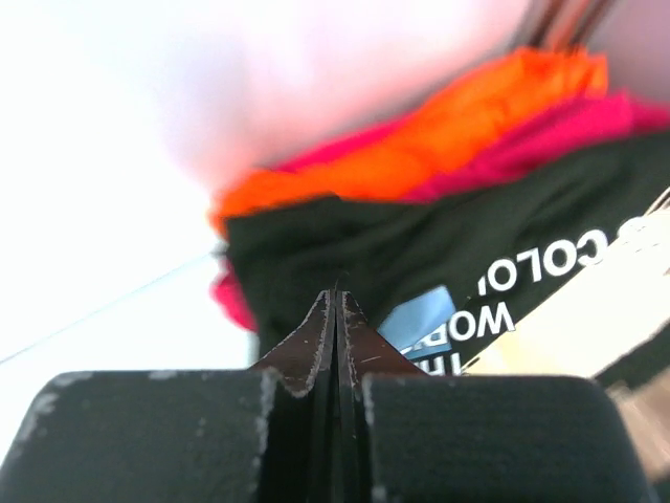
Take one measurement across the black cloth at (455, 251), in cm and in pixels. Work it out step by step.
Physical span ≈ 16.5 cm
Opposite edges: (244, 293), (629, 218)
Span in pixels = √((629 - 244)² + (293 - 218)²) = 392 px
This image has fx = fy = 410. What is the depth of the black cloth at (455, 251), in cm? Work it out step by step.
Depth = focal length · physical span / span in pixels = 410 · 16.5 / 392 = 17.3 cm
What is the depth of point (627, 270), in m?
0.168
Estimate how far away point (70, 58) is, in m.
0.135
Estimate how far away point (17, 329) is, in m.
0.282
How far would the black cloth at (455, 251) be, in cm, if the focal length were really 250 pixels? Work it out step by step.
Depth = focal length · physical span / span in pixels = 250 · 16.5 / 392 = 10.5 cm
